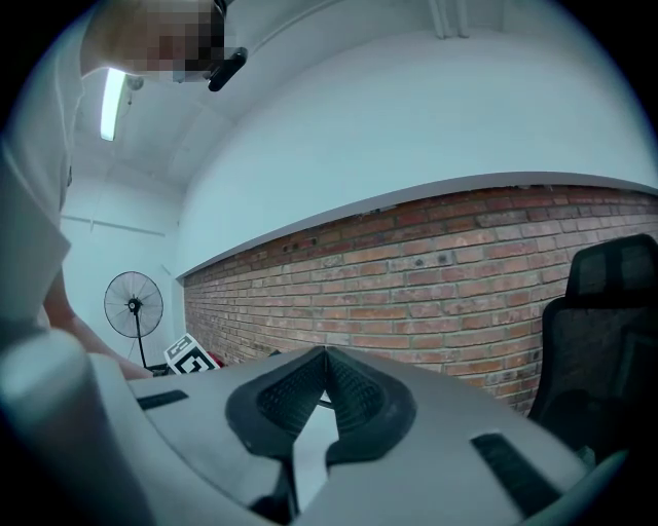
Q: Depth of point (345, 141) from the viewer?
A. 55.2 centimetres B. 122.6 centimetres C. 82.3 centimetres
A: A
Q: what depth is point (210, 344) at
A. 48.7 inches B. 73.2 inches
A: A
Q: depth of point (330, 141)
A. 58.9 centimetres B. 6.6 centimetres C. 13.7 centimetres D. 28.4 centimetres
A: A
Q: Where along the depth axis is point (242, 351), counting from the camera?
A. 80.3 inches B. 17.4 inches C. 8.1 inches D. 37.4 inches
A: D
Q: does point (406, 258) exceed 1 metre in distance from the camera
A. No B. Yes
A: A
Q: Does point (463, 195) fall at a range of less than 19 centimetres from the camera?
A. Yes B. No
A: B
